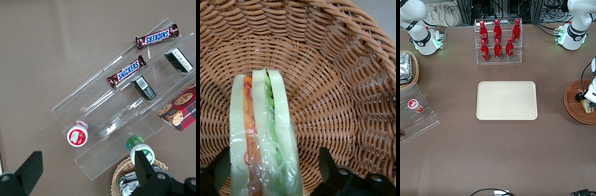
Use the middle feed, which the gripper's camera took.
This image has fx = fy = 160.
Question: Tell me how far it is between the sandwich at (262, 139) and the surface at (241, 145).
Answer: 1.6 centimetres

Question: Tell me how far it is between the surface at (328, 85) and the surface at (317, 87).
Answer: 1.2 centimetres

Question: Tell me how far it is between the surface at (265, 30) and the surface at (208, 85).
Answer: 8.9 centimetres

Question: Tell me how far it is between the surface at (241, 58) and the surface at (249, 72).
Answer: 1.6 centimetres

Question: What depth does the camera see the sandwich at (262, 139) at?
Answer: 11.6 centimetres

